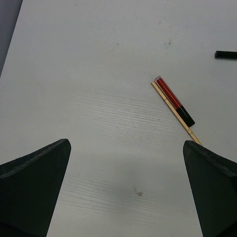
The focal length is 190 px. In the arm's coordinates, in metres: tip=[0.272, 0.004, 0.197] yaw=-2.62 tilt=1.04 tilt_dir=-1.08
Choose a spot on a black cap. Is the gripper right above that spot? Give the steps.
Black cap: pixel (227, 55)
Going straight down, the gripper lands at: (126, 147)
Error right in the image ≈ 0.180 m
Error up in the image ≈ 0.164 m
Image right, in the arm's axes = (cos(yaw), sin(yaw)) = (cos(-2.62), sin(-2.62)) = (-0.867, -0.498)
Image up, in the arm's axes = (-sin(yaw), cos(yaw)) = (0.498, -0.867)
Move = error right × image right + error up × image up = 0.180 × (-0.867, -0.498) + 0.164 × (0.498, -0.867) = (-0.074, -0.232) m
New position = tip + move = (0.272, 0.004) + (-0.074, -0.232) = (0.198, -0.228) m
Length of the move = √((-0.074)² + (-0.232)²) = 0.244 m
Lined up (within 0.02 m)? 0.244 ≥ 0.02, so no
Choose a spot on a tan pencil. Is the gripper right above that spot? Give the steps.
Tan pencil: pixel (173, 110)
Going straight down, the gripper lands at: (126, 147)
Error right in the image ≈ 0.082 m
Error up in the image ≈ 0.064 m
Image right, in the arm's axes = (cos(yaw), sin(yaw)) = (cos(-2.62), sin(-2.62)) = (-0.867, -0.498)
Image up, in the arm's axes = (-sin(yaw), cos(yaw)) = (0.498, -0.867)
Move = error right × image right + error up × image up = 0.082 × (-0.867, -0.498) + 0.064 × (0.498, -0.867) = (-0.039, -0.096) m
New position = tip + move = (0.272, 0.004) + (-0.039, -0.096) = (0.233, -0.092) m
Length of the move = √((-0.039)² + (-0.096)²) = 0.104 m
Lined up (within 0.02 m)? 0.104 ≥ 0.02, so no
